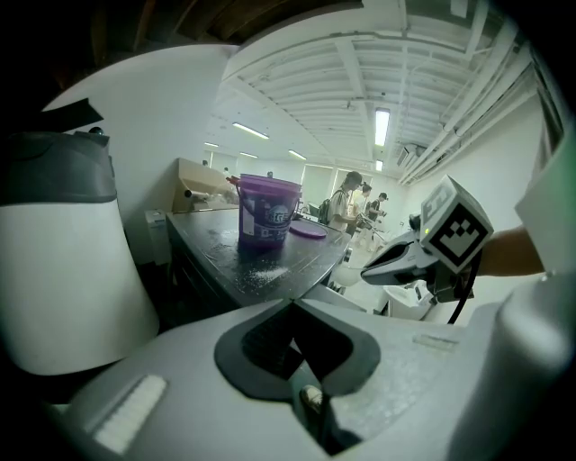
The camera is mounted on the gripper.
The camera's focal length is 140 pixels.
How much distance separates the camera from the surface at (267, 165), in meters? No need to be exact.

~4.78 m.

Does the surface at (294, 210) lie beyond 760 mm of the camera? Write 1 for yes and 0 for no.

0

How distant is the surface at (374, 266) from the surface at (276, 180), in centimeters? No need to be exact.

~25 cm.

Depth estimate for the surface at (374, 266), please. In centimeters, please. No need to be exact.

~20 cm.

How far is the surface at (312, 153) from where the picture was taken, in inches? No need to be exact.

~173 in.

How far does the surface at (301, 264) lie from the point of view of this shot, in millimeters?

~296 mm.

